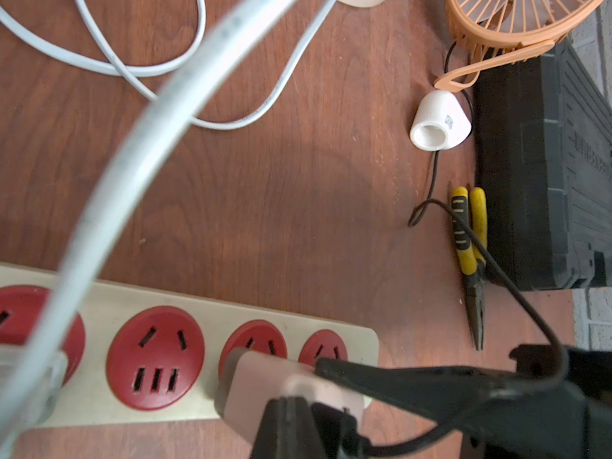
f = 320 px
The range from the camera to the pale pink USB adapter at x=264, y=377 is 11.0 cm.
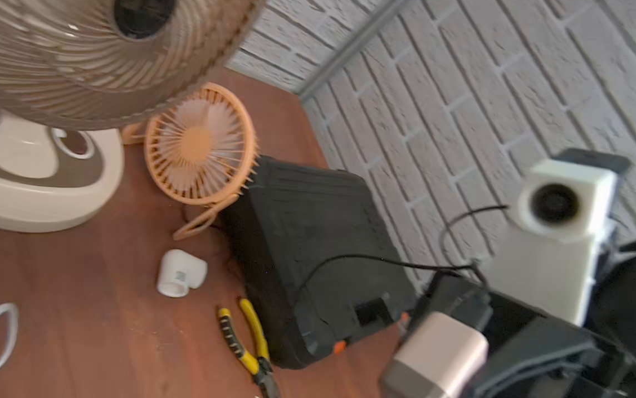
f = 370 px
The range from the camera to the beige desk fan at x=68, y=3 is 20.5 cm.
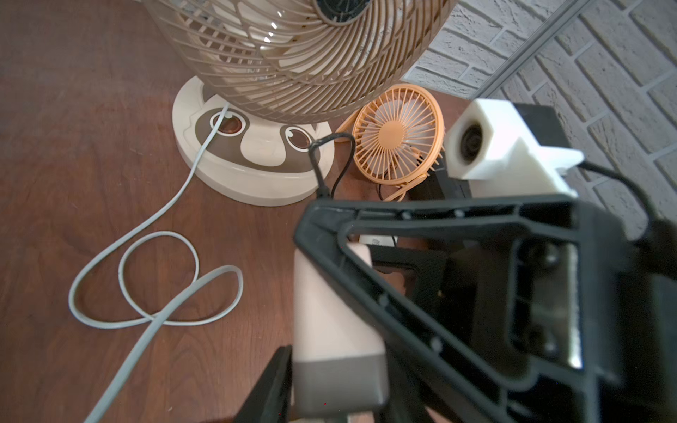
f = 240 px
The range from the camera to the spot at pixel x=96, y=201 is 22.8 cm.
